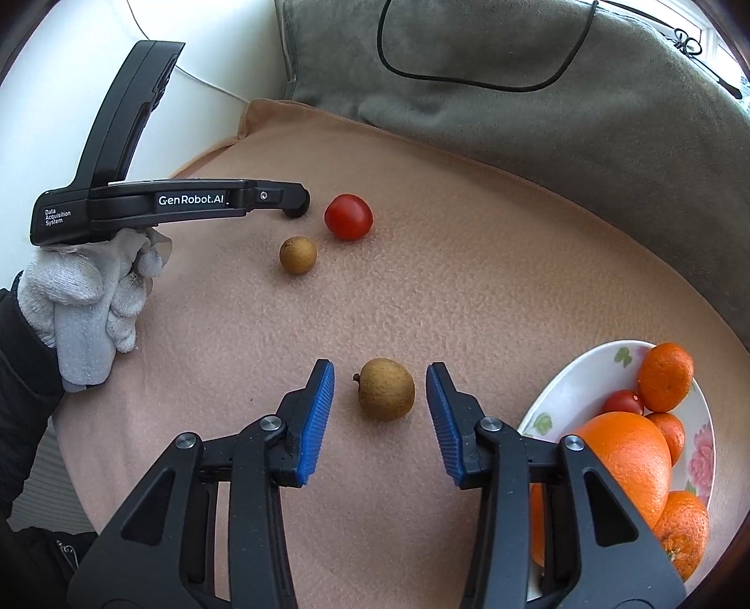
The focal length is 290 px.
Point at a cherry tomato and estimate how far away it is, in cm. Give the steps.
Pixel: (347, 216)
Edges: (333, 233), (365, 201)
Apparent size = sqrt((365 - 333)^2 + (233 - 201)^2) = 45 px
True size ≈ 3.1 cm
Distance from the camera = focal length * true size / apparent size = 290 * 3.1 / 45 = 20.0 cm
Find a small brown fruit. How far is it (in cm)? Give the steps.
Pixel: (386, 383)
Edges: (358, 396), (413, 382)
Apparent size = sqrt((413 - 358)^2 + (396 - 382)^2) = 57 px
True size ≈ 2.6 cm
Distance from the camera = focal length * true size / apparent size = 290 * 2.6 / 57 = 13.2 cm
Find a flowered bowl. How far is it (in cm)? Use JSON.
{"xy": [574, 398], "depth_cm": 11.1}
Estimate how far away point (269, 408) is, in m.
0.138
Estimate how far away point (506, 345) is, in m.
0.153
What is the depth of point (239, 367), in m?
0.152
